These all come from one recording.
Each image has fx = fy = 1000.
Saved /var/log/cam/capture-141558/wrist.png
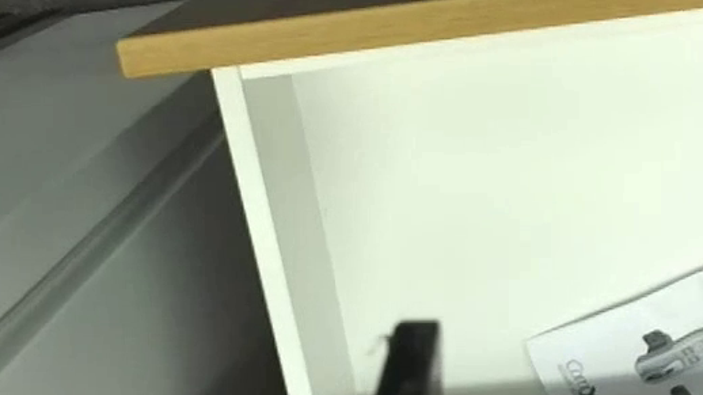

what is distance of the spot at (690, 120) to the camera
around 555 mm
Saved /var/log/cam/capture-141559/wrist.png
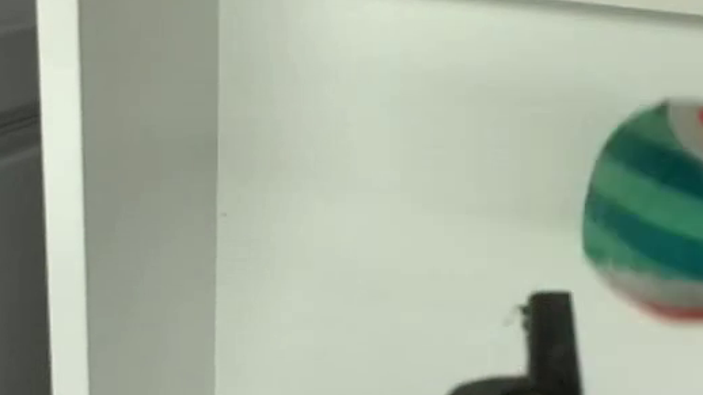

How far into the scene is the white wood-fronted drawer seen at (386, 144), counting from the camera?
around 389 mm
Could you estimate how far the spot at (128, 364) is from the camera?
around 377 mm
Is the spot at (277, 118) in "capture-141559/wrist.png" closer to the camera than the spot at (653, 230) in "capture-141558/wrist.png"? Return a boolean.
true
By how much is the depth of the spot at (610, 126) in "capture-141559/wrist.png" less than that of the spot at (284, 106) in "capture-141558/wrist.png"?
224 mm
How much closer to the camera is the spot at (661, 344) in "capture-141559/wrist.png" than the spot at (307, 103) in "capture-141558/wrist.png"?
238 mm
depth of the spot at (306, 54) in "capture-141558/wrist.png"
around 465 mm
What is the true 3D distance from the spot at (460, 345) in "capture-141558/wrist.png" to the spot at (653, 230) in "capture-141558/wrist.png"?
around 147 mm
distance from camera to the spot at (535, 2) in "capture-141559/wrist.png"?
around 352 mm
